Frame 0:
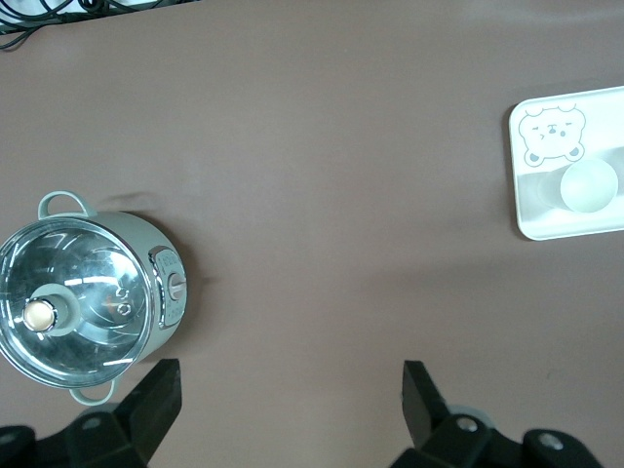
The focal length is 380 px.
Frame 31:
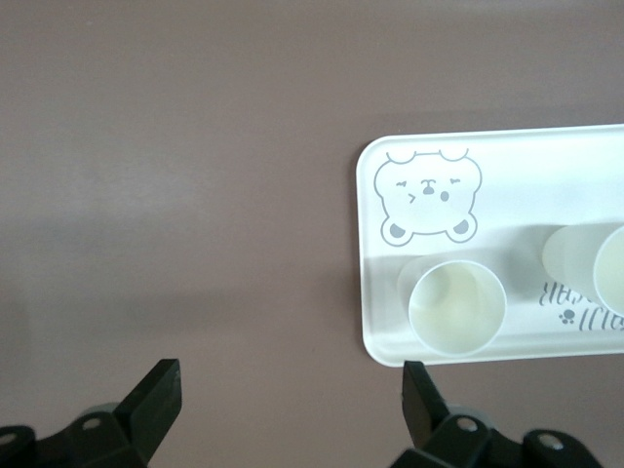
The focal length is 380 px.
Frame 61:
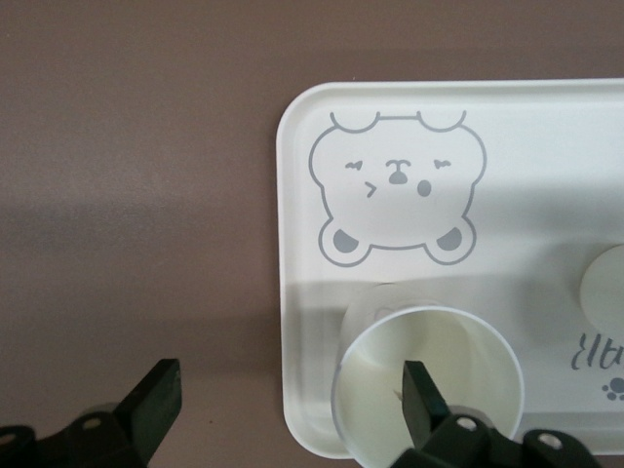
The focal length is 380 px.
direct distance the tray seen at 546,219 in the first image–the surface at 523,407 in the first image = 32.0 cm
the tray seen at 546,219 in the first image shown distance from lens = 60.2 cm
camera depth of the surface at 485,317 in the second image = 32.1 cm
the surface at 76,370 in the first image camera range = 54.0 cm
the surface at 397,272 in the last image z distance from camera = 22.8 cm
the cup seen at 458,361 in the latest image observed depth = 20.4 cm
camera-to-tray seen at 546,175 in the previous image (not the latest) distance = 36.0 cm
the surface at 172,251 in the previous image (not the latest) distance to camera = 36.8 cm
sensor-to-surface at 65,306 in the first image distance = 48.1 cm
